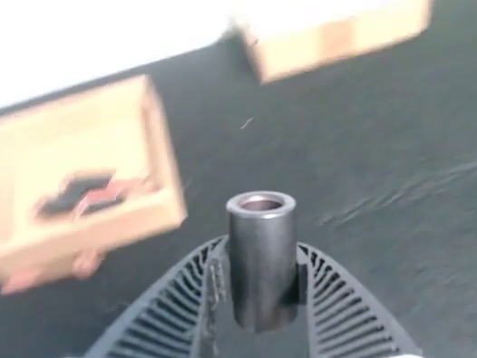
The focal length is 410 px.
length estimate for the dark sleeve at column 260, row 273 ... 0.041 m
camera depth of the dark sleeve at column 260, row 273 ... 0.112 m
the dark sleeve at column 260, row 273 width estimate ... 0.019 m
